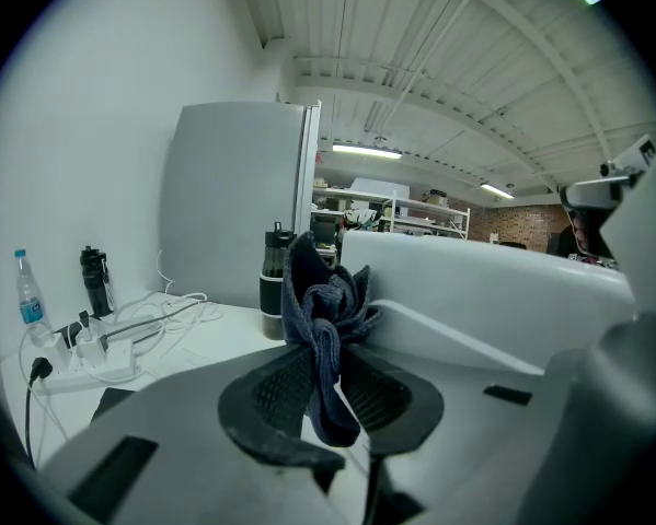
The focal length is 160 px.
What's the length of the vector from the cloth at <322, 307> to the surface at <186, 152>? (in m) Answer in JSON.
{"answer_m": 0.727}
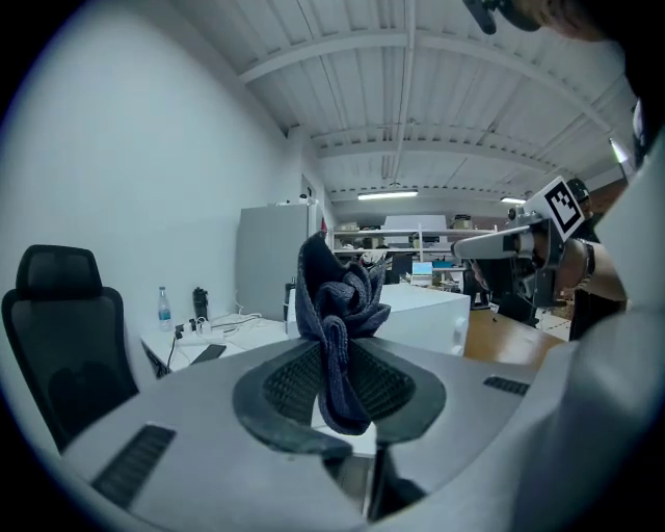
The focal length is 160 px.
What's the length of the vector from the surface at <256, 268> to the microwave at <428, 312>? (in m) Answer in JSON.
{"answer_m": 0.978}
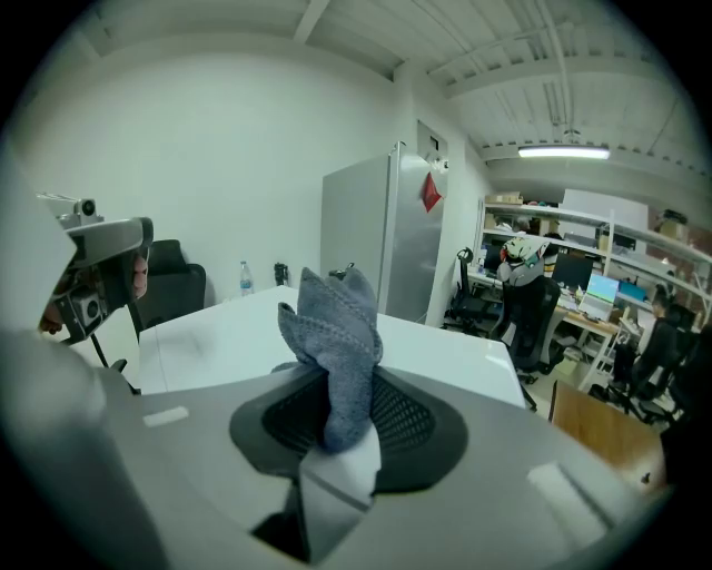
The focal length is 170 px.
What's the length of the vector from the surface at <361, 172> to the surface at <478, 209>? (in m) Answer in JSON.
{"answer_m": 2.626}
